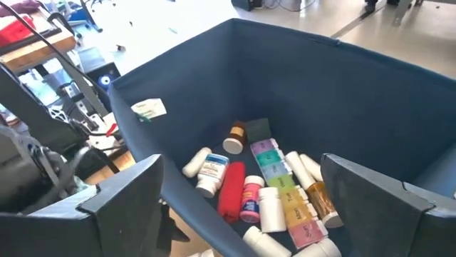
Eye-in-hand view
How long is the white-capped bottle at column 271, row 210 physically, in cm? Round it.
7cm.
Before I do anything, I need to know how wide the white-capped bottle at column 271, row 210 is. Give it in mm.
38mm.
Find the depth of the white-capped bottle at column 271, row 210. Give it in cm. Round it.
38cm.
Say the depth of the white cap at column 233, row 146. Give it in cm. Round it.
51cm.
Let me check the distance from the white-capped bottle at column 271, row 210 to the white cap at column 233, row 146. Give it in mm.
173mm.
